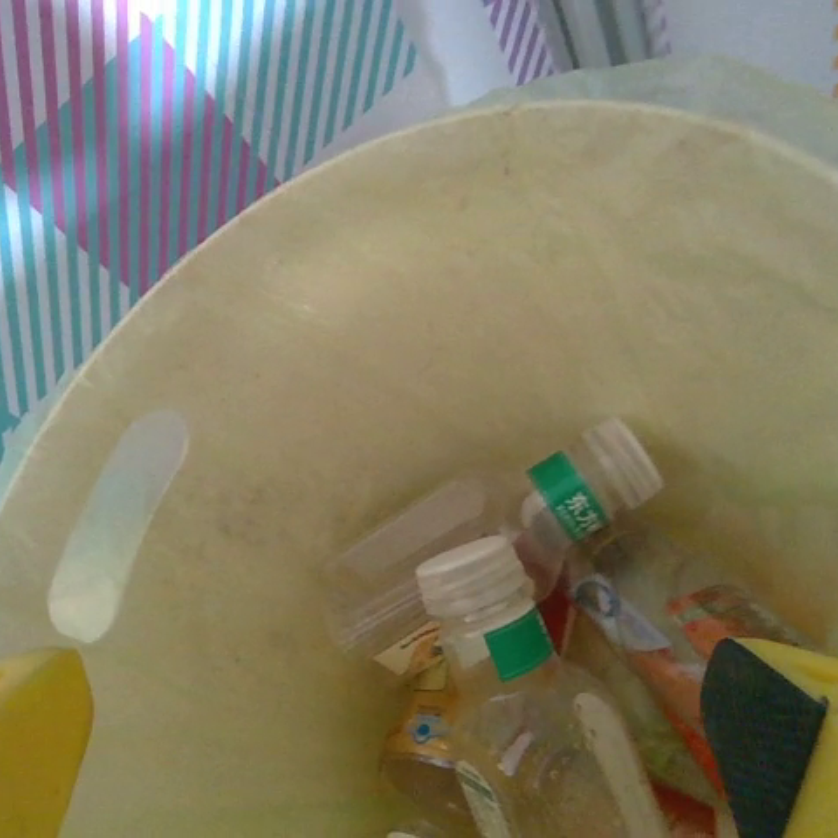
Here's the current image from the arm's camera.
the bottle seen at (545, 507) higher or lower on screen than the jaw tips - Higher.
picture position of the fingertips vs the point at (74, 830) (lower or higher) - Higher.
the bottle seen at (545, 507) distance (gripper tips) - 22.3cm.
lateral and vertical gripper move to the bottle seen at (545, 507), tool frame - 6.9cm right / 9.6cm down.
